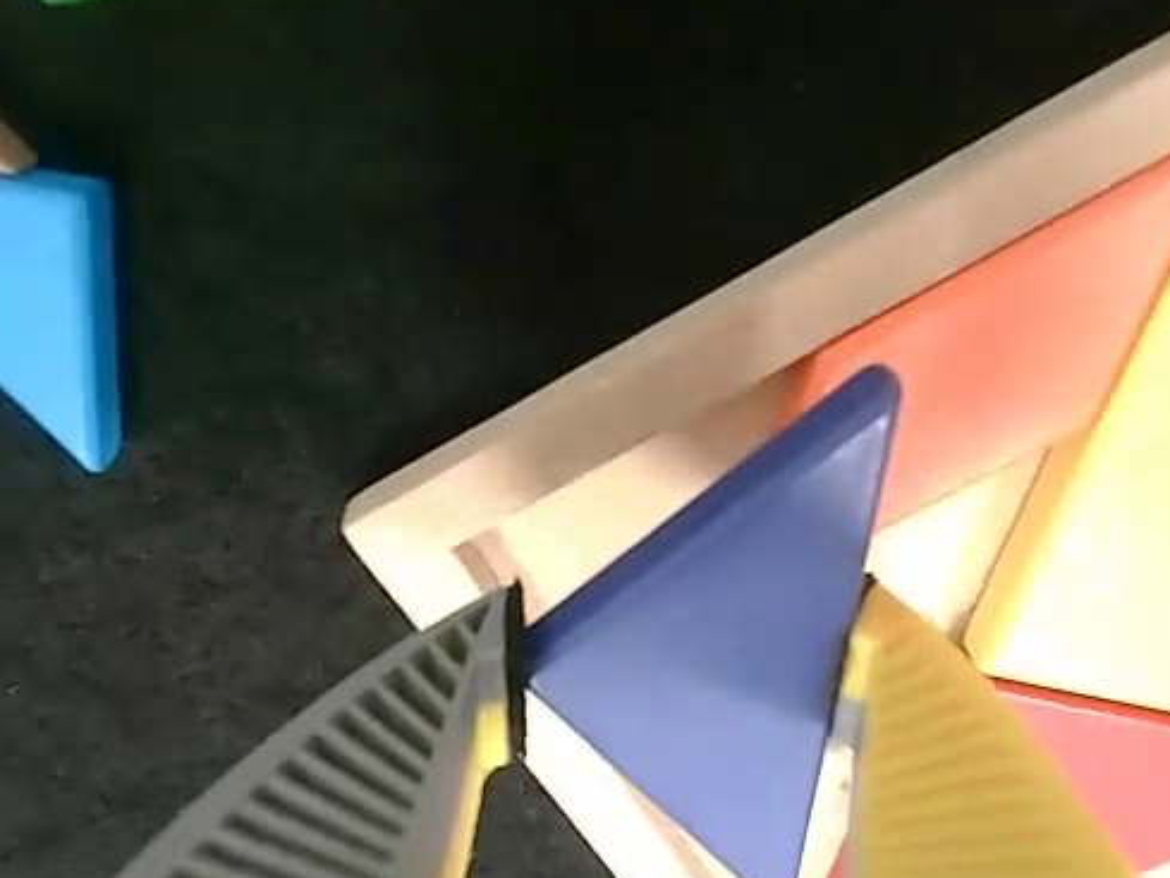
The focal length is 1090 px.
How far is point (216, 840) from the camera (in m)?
0.09
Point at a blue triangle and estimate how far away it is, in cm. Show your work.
Location: (690, 661)
Edge pixels: (590, 583), (845, 642)
Apparent span = √((845 − 590)² + (642 − 583)²) = 262 px
Real span ≈ 2.7 cm
Depth = focal length × real span ÷ apparent span = 1090 × 2.7 ÷ 262 = 11.2 cm
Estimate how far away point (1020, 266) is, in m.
0.12
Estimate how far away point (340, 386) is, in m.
0.13
